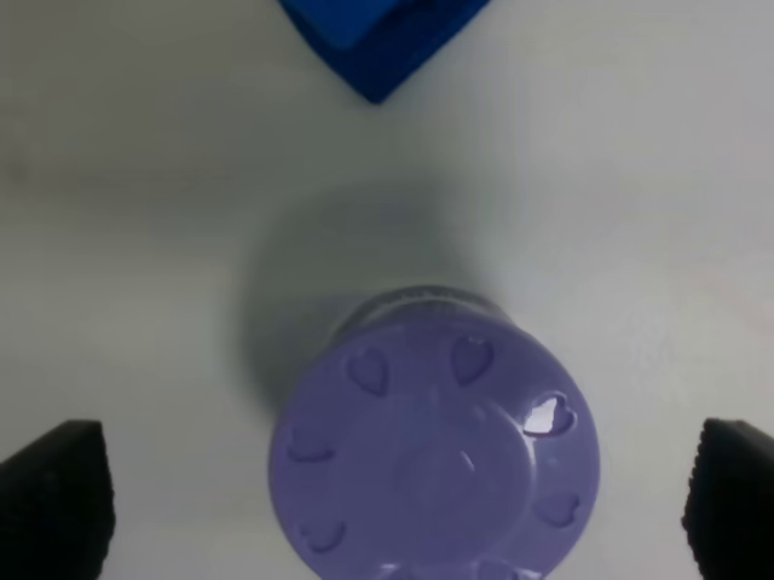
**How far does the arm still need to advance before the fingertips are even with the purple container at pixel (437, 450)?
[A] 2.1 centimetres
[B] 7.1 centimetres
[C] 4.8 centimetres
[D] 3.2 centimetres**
[D]

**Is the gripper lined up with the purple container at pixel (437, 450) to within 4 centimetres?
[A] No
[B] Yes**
[B]

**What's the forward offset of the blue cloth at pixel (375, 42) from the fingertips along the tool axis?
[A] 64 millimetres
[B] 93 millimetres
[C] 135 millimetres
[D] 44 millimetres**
[B]

